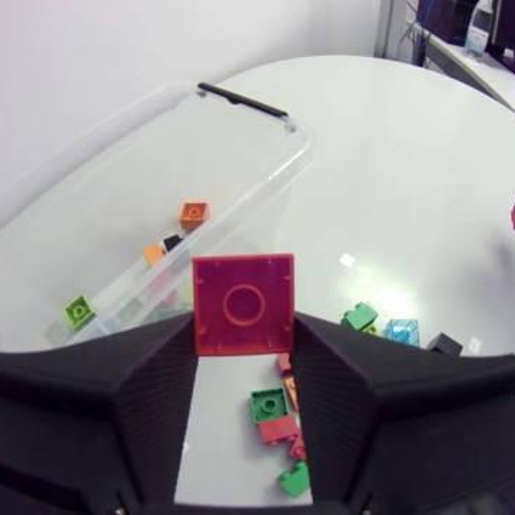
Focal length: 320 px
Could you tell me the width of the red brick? approx. 3.2 cm
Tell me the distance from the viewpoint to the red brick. approx. 10.0 cm
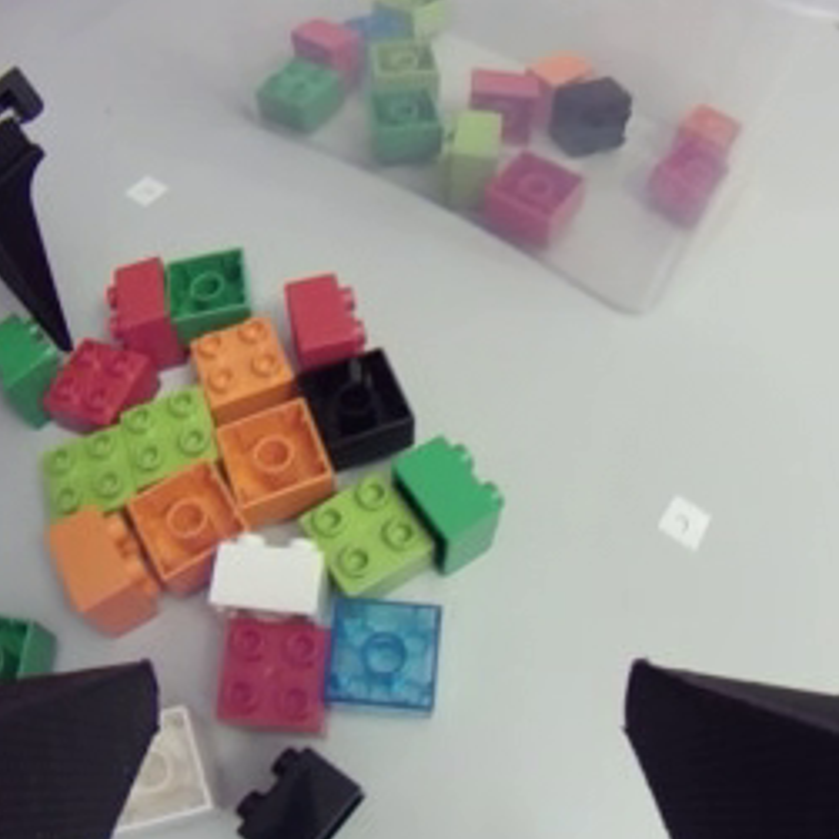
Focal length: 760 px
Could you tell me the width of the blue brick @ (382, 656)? approx. 3.2 cm
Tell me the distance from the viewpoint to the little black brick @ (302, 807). approx. 18.8 cm
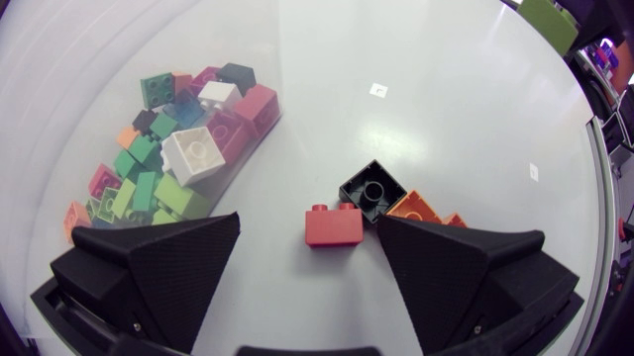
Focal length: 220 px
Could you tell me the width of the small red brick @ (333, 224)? approx. 2.0 cm
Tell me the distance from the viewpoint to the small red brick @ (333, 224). approx. 12.0 cm
